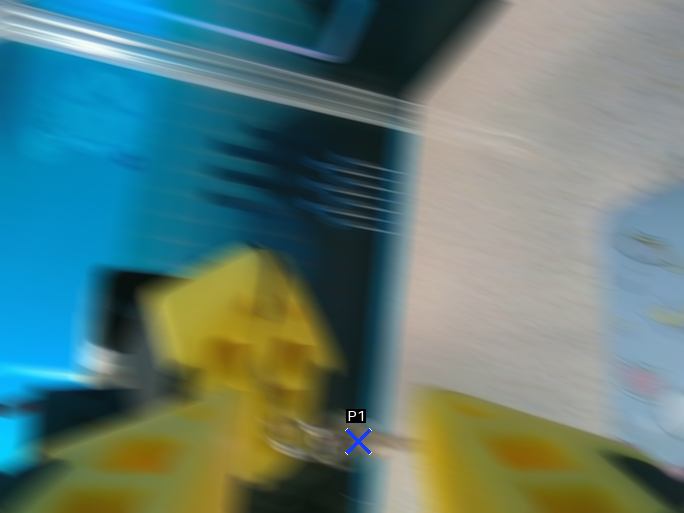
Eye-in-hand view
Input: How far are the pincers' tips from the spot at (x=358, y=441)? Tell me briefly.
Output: Something like 3.6 centimeters.
